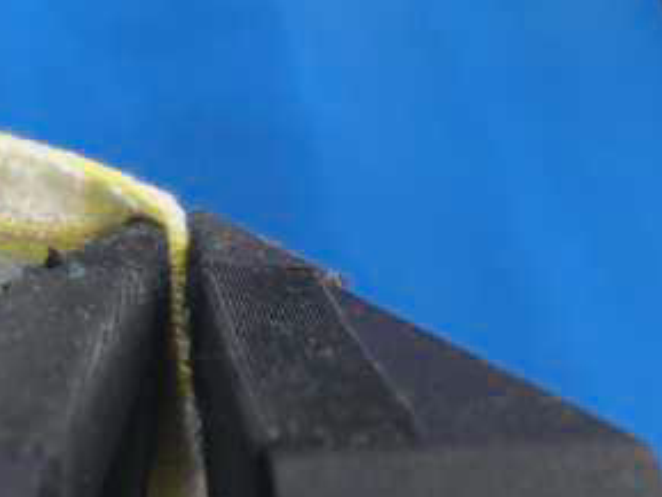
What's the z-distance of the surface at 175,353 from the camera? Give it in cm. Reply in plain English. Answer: The distance between the lens and the surface at 175,353 is 13.6 cm.
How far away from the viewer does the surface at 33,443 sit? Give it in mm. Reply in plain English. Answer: Measured from the camera, the surface at 33,443 is 88 mm away.
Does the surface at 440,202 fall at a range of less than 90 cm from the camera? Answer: Yes
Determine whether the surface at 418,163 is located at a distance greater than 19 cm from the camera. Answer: Yes
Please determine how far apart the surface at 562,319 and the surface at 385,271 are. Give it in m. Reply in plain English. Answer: The distance from the surface at 562,319 to the surface at 385,271 is 0.045 m.
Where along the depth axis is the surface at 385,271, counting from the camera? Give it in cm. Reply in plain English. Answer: The camera is separated from the surface at 385,271 by 35.4 cm.
